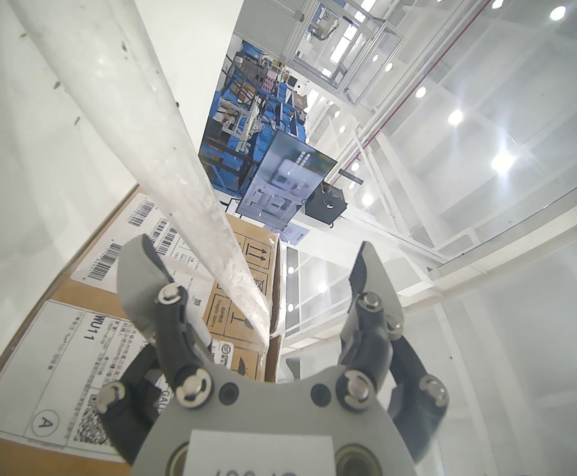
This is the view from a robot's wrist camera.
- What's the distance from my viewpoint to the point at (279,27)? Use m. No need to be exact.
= 2.3
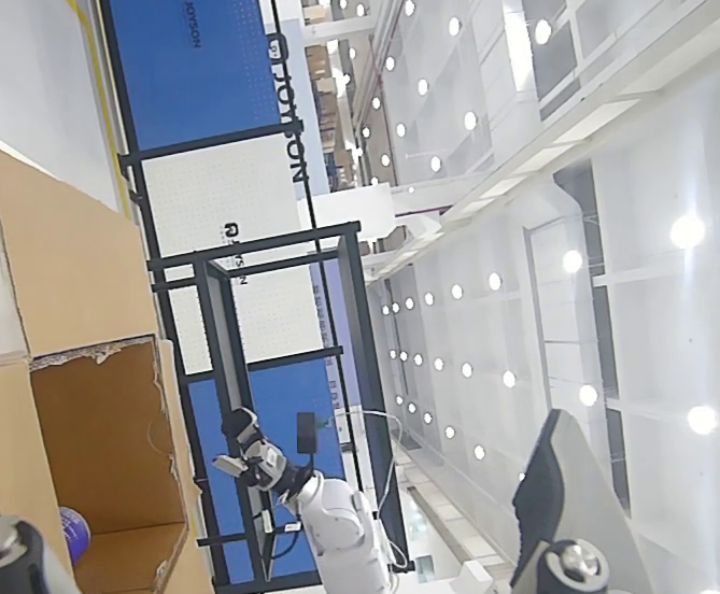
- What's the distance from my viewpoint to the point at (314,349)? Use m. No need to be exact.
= 3.4
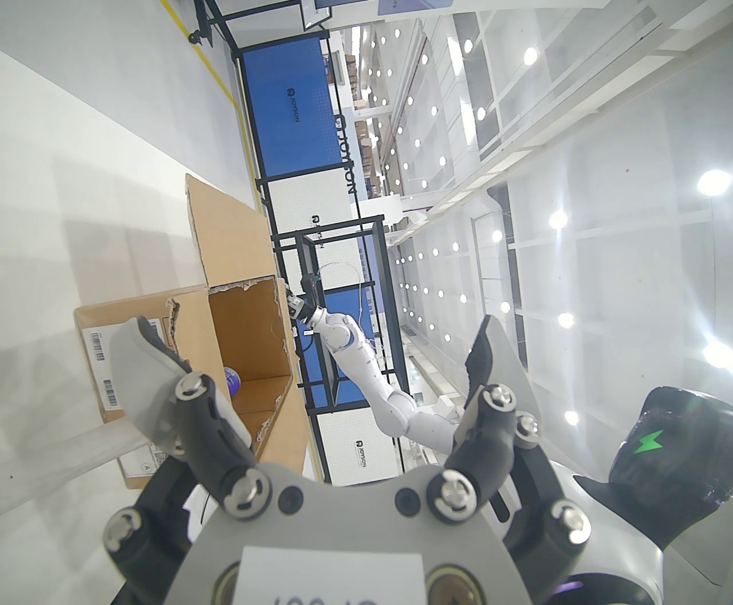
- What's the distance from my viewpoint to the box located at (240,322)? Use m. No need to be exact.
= 0.6
